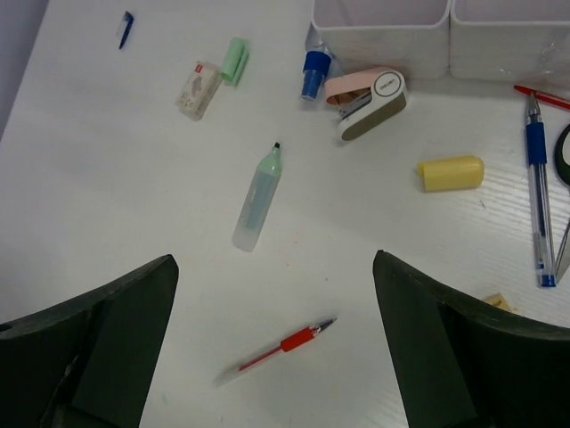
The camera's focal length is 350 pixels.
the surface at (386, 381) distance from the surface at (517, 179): 177 mm
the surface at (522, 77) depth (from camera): 248 mm
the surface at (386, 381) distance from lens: 267 mm
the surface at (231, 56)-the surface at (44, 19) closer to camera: the surface at (231, 56)
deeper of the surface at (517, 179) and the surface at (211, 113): the surface at (211, 113)
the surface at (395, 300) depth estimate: 120 mm
